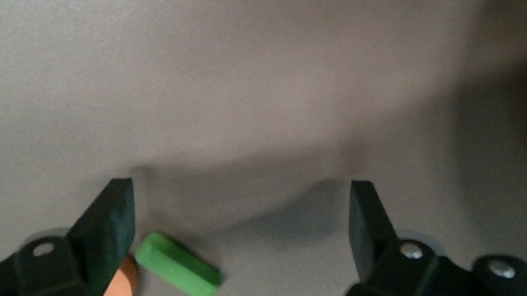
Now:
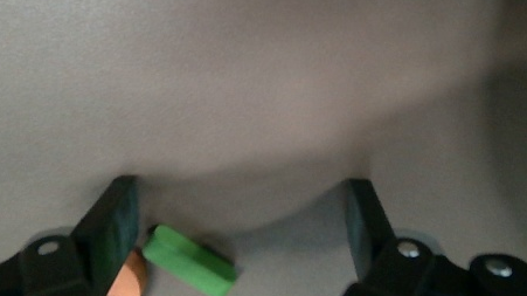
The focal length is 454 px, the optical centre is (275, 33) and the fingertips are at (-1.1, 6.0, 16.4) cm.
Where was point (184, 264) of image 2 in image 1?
[173, 268]
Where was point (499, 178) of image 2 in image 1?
[464, 181]
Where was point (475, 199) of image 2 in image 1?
[441, 201]
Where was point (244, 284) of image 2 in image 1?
[229, 288]
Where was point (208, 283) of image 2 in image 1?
[195, 287]
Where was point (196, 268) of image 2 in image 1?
[185, 273]
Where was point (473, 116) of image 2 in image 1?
[445, 122]
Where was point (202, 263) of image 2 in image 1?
[190, 269]
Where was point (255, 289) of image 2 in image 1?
[239, 292]
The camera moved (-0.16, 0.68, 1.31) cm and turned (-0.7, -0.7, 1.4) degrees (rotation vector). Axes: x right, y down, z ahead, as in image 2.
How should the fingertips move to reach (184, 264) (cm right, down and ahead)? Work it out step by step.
Match in image 1: (173, 268)
Lens distortion: small
Without the rotation = (173, 268) rotated by (0.7, 0.7, -1.4) degrees = (185, 263)
Shift in x = 185 - 184 = 1 px, too small to triangulate
Depth: about 14.7 cm
Right of the camera = (x - centre x) * depth / focal length = (184 - 275) * 14.7 / 454 = -2.9 cm
Down from the camera = (y - centre y) * depth / focal length = (264 - 33) * 14.7 / 454 = 7.5 cm
From the fingertips = (right, down, depth) - fingertips = (-2.9, 7.5, 14.7) - (-1.1, 6.0, 16.4) = (-1.8, 1.5, -1.7) cm
Is that point where the fingertips would close? maybe
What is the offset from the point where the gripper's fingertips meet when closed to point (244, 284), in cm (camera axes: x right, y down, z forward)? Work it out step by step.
Match in image 1: (229, 288)
Lens distortion: small
Without the rotation = (229, 288) rotated by (0.7, 0.7, -1.4) degrees = (241, 281)
Shift in x = 241 - 244 = -3 px, too small to triangulate
Depth: about 15.7 cm
Right of the camera = (x - centre x) * depth / focal length = (244 - 275) * 15.7 / 454 = -1.1 cm
Down from the camera = (y - centre y) * depth / focal length = (284 - 33) * 15.7 / 454 = 8.7 cm
From the fingertips = (right, down, depth) - fingertips = (-1.1, 8.7, 15.7) - (-1.1, 6.0, 16.4) = (0.0, 2.7, -0.7) cm
Is that point where the fingertips would close? no
